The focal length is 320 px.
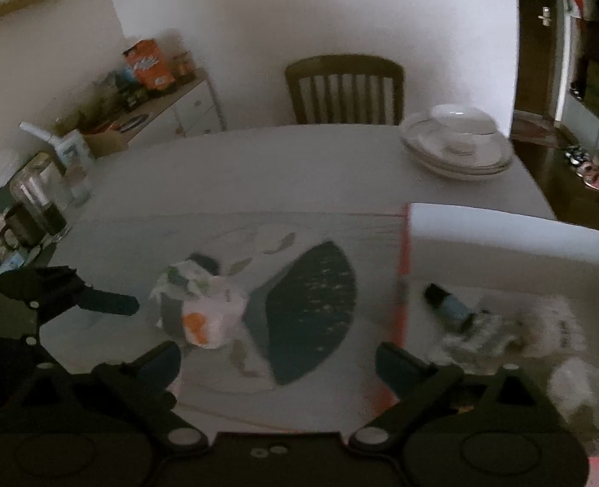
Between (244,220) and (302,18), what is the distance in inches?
37.04

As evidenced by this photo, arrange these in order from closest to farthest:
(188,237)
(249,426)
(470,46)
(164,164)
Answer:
(249,426)
(188,237)
(164,164)
(470,46)

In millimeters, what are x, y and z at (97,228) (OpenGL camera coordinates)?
(-387, 38, -521)

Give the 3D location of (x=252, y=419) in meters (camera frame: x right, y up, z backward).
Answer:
(-0.046, -0.173, -0.274)

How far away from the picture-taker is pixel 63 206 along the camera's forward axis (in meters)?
0.60

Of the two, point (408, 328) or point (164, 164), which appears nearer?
point (408, 328)

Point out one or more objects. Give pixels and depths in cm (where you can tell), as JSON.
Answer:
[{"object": "silvery crinkled wrapper", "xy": [477, 338]}, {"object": "packet", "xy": [201, 312], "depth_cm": 30.0}, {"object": "box", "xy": [405, 286]}]

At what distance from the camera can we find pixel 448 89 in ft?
3.66

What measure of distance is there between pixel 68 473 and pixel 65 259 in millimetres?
585

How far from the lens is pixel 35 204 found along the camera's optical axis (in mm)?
465

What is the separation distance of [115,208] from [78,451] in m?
0.63

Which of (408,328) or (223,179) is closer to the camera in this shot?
(408,328)

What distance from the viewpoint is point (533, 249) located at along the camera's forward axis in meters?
0.27

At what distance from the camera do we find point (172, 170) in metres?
0.65

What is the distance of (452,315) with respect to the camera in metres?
0.28

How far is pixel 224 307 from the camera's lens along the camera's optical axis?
0.32 metres

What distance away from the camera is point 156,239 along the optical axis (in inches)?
19.00

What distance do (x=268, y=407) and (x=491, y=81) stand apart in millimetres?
1447
